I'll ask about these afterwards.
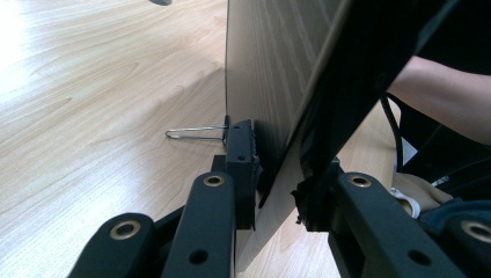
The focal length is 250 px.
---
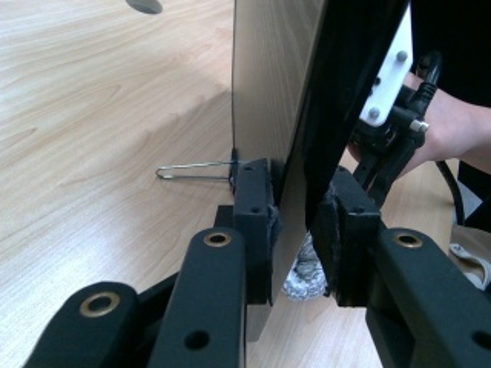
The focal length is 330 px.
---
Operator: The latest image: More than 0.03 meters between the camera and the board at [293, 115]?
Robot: Yes.
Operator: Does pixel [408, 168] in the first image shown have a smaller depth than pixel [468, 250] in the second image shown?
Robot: No.
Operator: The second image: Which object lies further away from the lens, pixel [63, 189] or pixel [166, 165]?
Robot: pixel [166, 165]
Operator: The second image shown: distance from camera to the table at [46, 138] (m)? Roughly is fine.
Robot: 0.28
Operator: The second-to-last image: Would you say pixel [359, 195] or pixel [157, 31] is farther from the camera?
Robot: pixel [157, 31]
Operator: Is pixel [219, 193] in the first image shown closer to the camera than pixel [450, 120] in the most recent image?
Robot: Yes.
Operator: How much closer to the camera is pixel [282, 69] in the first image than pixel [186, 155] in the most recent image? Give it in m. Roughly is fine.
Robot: 0.25
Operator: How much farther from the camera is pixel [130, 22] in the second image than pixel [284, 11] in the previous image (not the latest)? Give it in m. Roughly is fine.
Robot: 0.34
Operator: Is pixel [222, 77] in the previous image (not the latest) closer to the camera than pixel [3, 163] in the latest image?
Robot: No.
